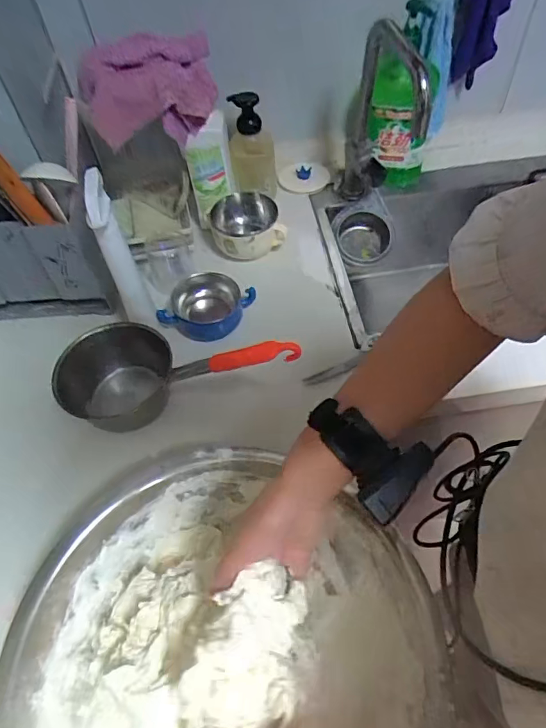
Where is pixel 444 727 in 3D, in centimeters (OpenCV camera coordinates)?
(13.5, 28.6, 37.0)

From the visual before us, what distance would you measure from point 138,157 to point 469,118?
70.5 centimetres

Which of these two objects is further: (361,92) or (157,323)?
(361,92)

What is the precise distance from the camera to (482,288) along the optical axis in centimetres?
31.9

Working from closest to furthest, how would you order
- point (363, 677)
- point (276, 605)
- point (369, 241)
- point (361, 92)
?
point (276, 605)
point (363, 677)
point (361, 92)
point (369, 241)

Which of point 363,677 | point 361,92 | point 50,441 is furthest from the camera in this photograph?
point 361,92

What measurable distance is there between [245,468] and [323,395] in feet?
0.714

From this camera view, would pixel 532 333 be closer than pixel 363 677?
Yes

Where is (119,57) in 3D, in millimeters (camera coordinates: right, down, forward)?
(-214, -428, 654)

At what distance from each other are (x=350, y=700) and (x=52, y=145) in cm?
79.1

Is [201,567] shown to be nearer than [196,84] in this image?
Yes

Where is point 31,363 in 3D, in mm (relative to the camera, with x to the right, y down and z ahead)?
(-398, -2, 772)

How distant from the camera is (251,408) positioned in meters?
0.701

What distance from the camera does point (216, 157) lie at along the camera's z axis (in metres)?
0.819

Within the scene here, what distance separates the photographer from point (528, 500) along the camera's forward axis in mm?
313

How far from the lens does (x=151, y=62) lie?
2.143 feet

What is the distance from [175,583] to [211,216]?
625 mm

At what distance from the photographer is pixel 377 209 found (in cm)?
97.6

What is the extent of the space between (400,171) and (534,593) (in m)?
0.830

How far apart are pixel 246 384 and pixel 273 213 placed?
0.353m

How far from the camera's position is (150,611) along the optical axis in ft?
1.450

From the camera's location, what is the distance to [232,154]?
0.858 m

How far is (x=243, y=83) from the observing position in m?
1.375
